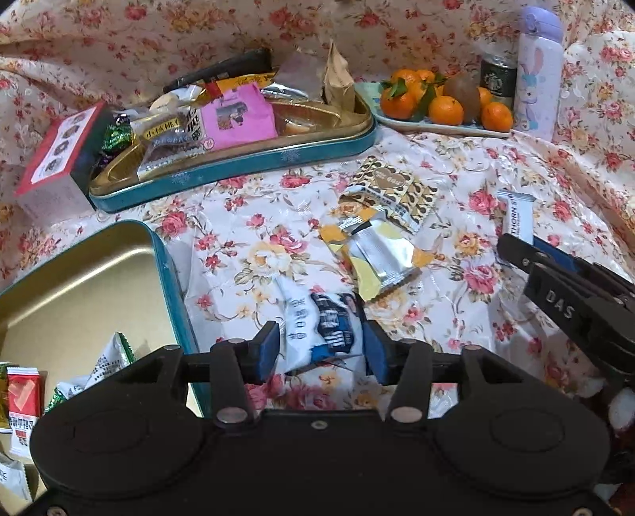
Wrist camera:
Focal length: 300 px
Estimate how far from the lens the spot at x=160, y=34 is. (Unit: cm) 24.7 cm
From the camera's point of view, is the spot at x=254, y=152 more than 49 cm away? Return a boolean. false
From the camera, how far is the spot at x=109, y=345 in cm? 14.3 cm
